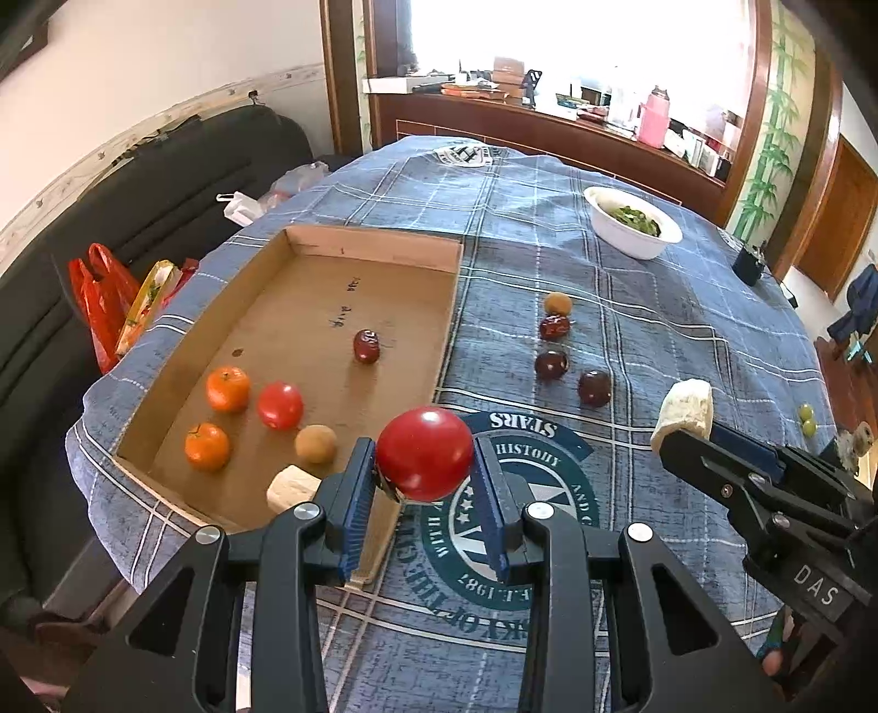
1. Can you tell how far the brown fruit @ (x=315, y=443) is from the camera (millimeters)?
The brown fruit @ (x=315, y=443) sits about 199 mm away.
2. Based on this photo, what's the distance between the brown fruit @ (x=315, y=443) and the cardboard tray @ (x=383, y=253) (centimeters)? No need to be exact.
That's roughly 22 cm.
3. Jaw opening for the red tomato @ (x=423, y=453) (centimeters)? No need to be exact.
I'd estimate 3 cm.
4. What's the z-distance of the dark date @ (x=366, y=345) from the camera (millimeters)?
It's 255 mm away.
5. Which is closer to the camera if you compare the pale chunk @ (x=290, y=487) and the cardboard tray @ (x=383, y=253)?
The pale chunk, it seems.
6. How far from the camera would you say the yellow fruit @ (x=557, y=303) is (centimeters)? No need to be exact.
Estimated at 29 cm.
